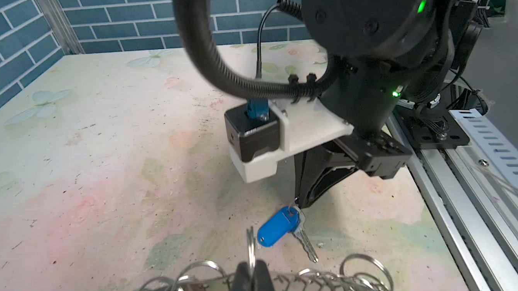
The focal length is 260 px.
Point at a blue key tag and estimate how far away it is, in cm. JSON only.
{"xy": [284, 222], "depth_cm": 22.6}
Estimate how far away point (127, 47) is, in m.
0.720
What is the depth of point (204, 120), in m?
0.426
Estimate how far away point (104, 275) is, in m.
0.262
